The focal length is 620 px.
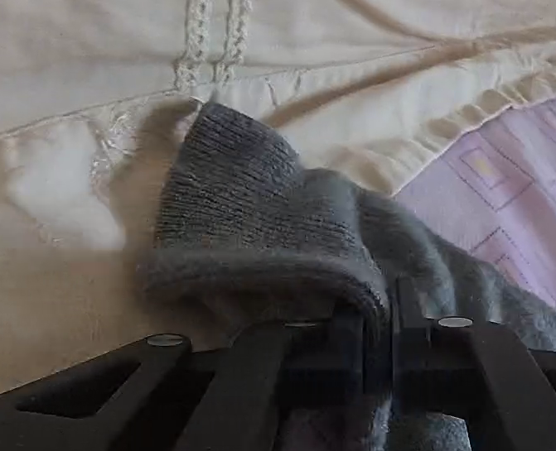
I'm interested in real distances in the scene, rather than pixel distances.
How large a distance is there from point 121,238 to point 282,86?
0.247 feet

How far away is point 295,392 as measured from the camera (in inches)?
3.71

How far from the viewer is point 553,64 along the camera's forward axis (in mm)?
326

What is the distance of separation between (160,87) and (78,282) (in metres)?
0.06

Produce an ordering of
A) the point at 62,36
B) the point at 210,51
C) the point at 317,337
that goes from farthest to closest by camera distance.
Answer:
the point at 210,51 → the point at 62,36 → the point at 317,337

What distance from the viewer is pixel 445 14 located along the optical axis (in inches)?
9.16

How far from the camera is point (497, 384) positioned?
8.1cm

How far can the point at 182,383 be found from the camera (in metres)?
0.09

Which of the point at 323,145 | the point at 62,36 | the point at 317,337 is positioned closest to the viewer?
the point at 317,337

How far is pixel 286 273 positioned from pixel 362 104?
0.352 feet

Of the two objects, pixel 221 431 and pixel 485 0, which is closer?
pixel 221 431

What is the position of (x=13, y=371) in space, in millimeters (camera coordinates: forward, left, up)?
(122, 57, -32)

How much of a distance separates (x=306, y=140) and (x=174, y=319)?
79 millimetres

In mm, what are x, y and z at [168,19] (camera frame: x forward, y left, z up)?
(149, 29, 51)

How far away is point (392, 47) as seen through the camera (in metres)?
0.22

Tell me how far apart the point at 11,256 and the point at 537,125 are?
25.3cm

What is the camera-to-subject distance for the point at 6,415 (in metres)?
0.07

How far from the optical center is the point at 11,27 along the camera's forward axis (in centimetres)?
12.5

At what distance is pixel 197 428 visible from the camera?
75 millimetres

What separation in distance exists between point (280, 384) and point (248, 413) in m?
0.01

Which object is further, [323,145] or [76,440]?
[323,145]

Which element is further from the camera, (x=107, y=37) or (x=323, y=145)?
(x=323, y=145)

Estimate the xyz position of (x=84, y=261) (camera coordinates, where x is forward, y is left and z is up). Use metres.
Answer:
(0.141, 0.046, -0.009)
